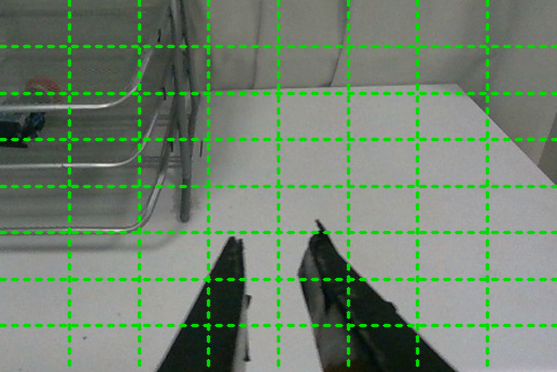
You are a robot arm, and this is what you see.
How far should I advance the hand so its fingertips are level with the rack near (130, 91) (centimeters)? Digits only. 26.9
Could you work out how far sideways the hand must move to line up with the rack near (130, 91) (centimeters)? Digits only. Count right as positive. -7.1
